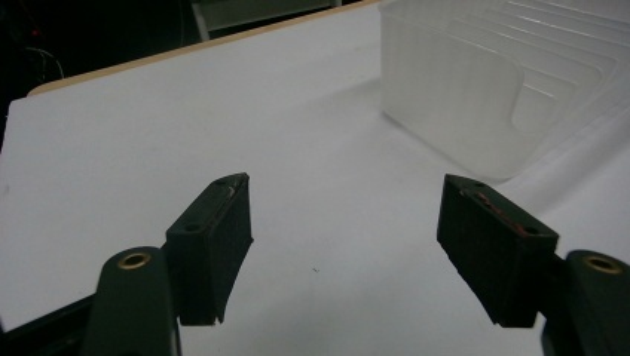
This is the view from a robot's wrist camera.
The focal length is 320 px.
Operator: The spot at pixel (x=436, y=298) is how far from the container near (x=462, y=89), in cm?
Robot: ~13.2 centimetres
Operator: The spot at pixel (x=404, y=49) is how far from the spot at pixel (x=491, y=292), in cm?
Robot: ~20.0 centimetres
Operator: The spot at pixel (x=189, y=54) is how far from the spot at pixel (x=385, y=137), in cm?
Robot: ~29.7 centimetres
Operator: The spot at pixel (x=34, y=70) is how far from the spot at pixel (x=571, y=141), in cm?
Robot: ~190.4 centimetres
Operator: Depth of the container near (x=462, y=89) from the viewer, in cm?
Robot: The camera is 20.9 centimetres from the container near (x=462, y=89).
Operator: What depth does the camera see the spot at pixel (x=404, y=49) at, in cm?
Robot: About 23.5 centimetres from the camera.
